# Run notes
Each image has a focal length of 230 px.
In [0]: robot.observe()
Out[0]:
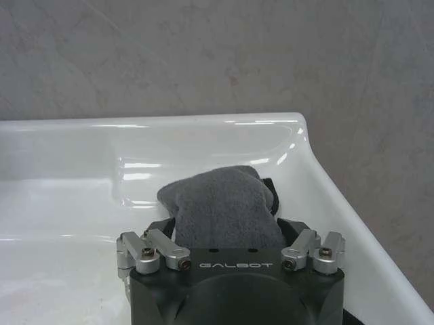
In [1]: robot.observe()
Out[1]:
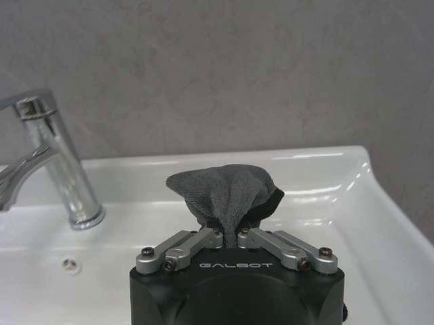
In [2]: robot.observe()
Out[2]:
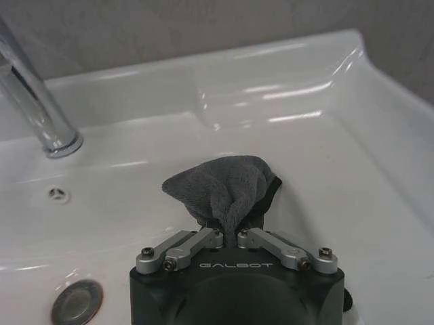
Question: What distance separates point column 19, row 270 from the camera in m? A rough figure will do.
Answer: 0.29 m.

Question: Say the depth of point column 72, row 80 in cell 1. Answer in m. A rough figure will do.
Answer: 0.32 m.

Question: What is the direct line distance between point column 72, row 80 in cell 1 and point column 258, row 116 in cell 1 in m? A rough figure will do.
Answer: 0.27 m.

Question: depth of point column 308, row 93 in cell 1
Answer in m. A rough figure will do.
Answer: 0.33 m.

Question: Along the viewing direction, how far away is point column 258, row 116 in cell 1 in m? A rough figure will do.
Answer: 0.34 m.

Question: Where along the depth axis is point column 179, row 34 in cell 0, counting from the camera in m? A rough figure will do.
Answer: 0.25 m.

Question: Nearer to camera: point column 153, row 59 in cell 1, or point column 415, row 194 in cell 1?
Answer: Point column 153, row 59 in cell 1.

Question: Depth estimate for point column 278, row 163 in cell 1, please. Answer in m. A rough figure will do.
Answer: 0.35 m.

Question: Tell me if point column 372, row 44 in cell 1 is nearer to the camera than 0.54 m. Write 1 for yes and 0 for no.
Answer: 1

